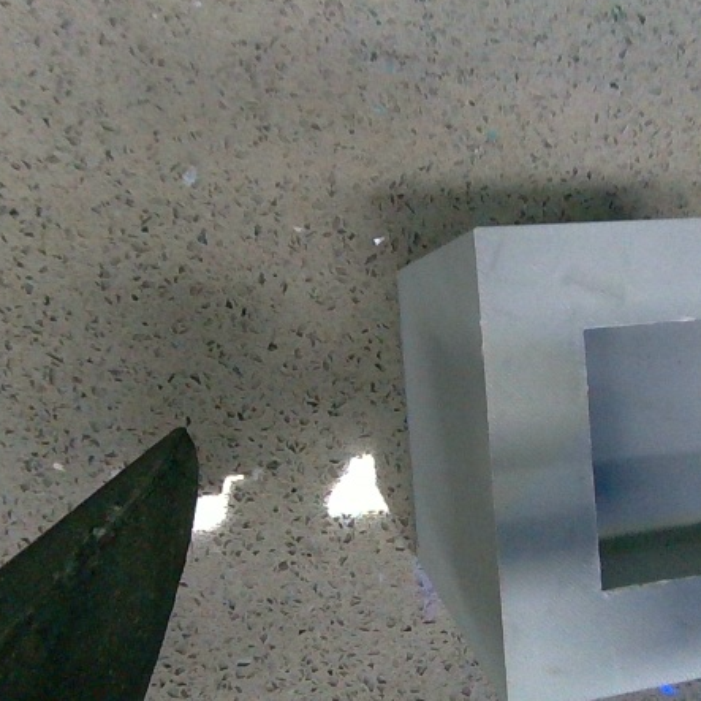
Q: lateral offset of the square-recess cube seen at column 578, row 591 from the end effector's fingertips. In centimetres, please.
2.4 centimetres right or so.

